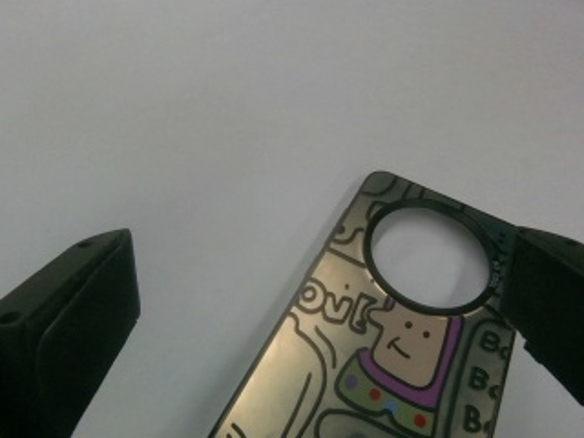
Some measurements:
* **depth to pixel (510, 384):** 15 cm
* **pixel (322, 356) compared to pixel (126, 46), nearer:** pixel (322, 356)
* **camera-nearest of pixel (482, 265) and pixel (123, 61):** pixel (482, 265)
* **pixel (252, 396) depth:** 13 cm
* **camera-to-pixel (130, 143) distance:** 22 cm
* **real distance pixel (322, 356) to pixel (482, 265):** 9 cm
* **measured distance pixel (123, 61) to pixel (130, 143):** 8 cm
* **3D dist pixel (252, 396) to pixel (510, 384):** 10 cm
